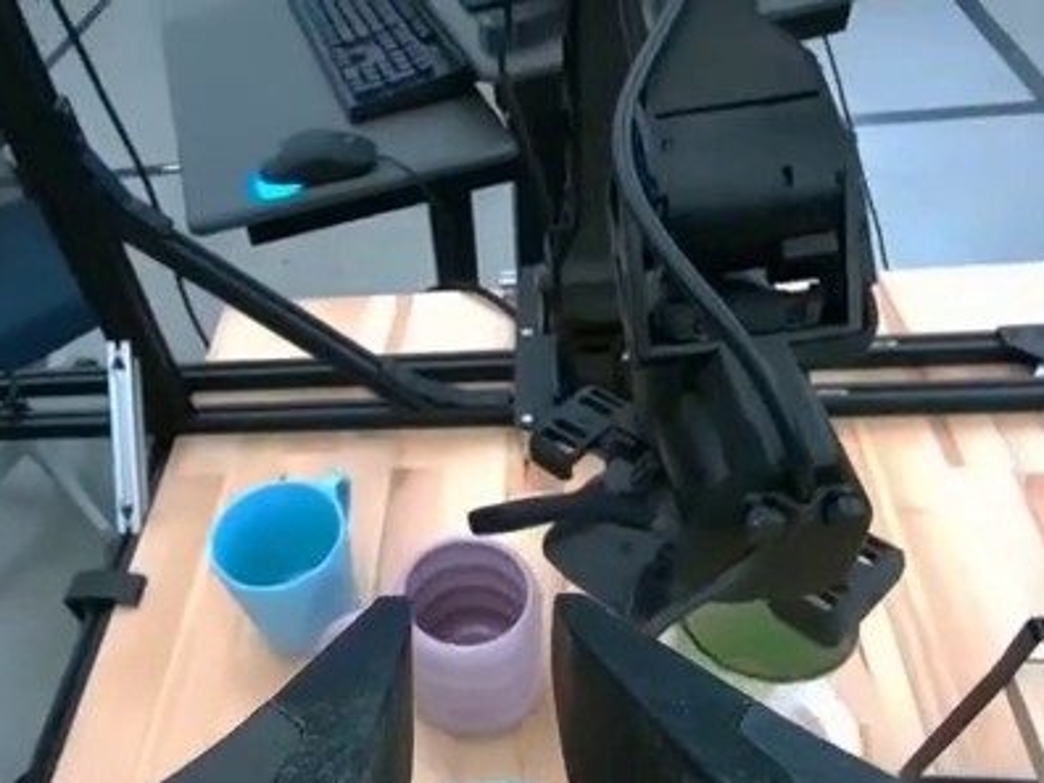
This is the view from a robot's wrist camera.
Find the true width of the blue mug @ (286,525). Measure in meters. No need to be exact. Around 0.09 m.
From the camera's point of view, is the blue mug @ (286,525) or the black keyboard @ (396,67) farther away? The black keyboard.
